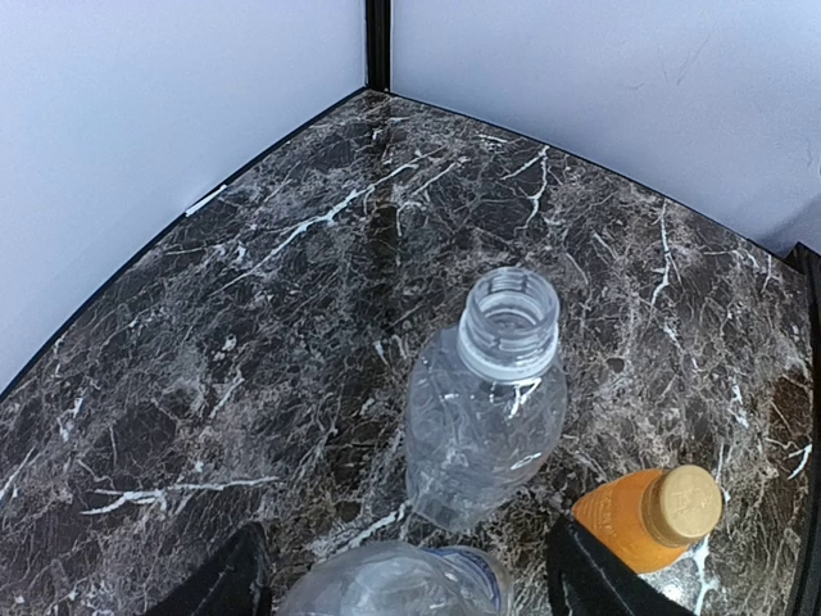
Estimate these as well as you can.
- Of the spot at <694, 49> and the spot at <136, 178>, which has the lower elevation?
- The spot at <136, 178>.
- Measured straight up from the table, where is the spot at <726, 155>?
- Approx. 65 millimetres.
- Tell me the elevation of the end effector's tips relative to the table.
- Approx. 198 millimetres.
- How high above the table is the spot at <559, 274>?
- Approx. 0 millimetres.
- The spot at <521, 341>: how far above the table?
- Approx. 201 millimetres.
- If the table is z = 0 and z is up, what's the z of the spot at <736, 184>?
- Approx. 32 millimetres.
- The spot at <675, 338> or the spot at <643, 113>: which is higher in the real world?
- The spot at <643, 113>.
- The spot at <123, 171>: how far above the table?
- Approx. 78 millimetres.
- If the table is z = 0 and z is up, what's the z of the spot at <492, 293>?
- Approx. 204 millimetres.
